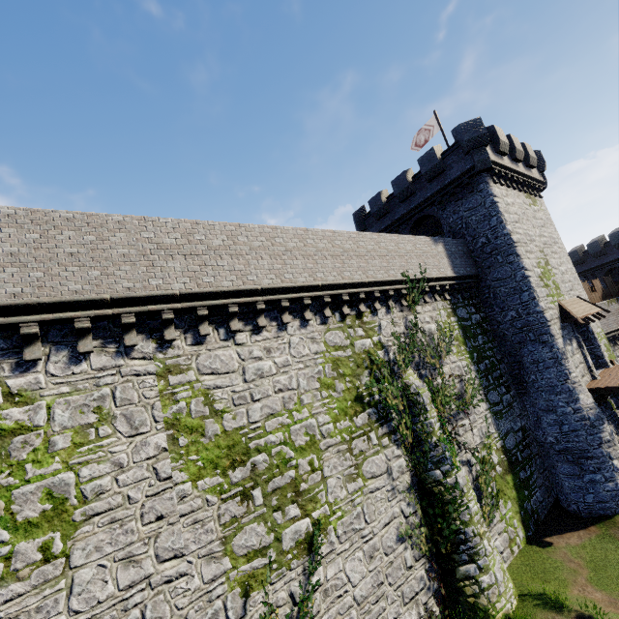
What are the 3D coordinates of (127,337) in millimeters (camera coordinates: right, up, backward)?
(-4943, -747, -8391)

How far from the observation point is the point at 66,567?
21.6 feet

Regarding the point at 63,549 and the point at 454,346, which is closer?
the point at 63,549

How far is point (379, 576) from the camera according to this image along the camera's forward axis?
10391 millimetres

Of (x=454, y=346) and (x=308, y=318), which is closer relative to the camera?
(x=308, y=318)

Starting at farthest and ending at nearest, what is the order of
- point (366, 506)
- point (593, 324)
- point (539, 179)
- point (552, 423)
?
point (539, 179)
point (593, 324)
point (552, 423)
point (366, 506)

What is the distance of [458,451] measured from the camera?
1452 centimetres

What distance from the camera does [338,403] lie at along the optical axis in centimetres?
1166

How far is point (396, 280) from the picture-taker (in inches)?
593

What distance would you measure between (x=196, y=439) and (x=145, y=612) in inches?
145

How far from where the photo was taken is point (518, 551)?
48.0 ft

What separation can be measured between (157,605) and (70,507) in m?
3.06

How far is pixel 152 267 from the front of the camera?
898 cm

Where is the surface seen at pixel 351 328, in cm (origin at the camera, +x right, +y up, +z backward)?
(180, -81, -1321)

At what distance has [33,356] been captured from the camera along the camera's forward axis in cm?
718

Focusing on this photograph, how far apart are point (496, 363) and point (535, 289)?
4.84m

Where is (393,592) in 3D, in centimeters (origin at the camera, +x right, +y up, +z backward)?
(283, -958, -1048)

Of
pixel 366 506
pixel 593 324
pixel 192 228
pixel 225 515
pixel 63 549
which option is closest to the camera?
pixel 63 549

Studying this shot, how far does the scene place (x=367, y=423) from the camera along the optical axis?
12.1 meters

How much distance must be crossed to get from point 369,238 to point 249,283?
718cm

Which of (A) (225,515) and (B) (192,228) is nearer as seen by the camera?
(A) (225,515)

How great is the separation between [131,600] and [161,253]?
8.51 m

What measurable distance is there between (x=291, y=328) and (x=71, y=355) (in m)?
6.54
